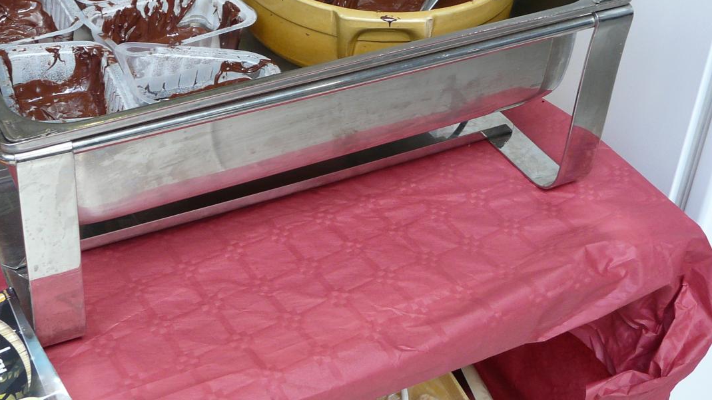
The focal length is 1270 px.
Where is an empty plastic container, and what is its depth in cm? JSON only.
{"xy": [190, 70], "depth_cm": 102.9}
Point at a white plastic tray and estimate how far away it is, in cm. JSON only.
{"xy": [193, 13], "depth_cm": 111.5}
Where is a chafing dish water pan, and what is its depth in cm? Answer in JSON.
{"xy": [249, 117], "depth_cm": 93.2}
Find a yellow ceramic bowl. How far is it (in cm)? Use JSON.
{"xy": [344, 24], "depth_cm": 102.3}
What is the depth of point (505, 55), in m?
1.009
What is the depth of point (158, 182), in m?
0.929
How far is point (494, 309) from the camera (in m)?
0.993
